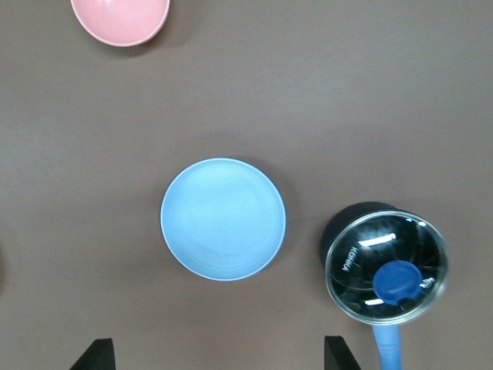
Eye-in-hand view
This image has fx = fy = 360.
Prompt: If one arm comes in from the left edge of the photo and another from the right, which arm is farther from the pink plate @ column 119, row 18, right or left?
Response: right

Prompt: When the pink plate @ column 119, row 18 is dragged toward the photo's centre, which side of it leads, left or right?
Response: right

